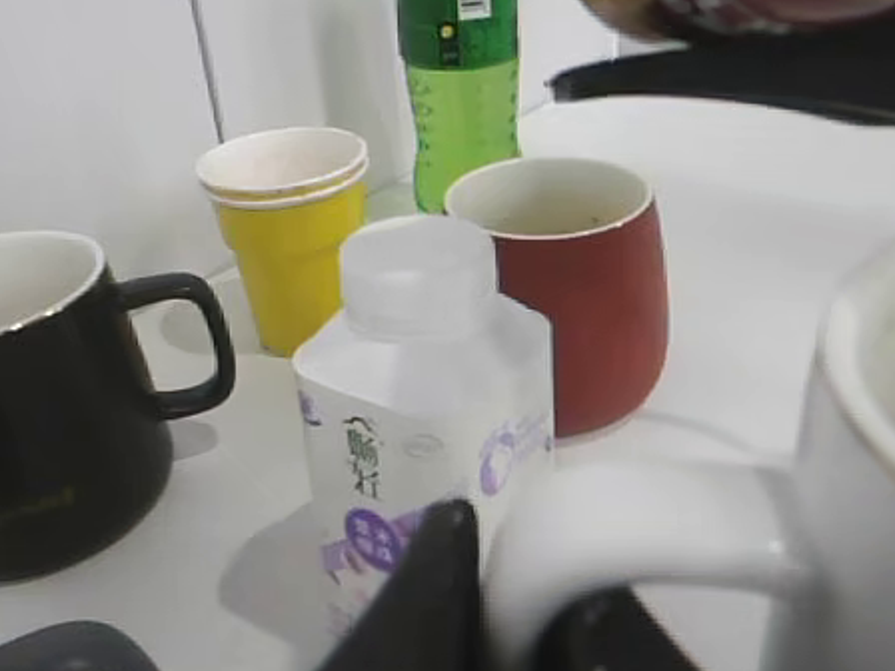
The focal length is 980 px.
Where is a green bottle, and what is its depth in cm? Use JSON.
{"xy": [450, 18], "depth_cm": 46.9}
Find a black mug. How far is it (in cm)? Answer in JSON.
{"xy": [0, 396], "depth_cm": 29.6}
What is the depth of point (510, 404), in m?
0.24
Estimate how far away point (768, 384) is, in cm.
38.7
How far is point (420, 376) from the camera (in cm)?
23.6
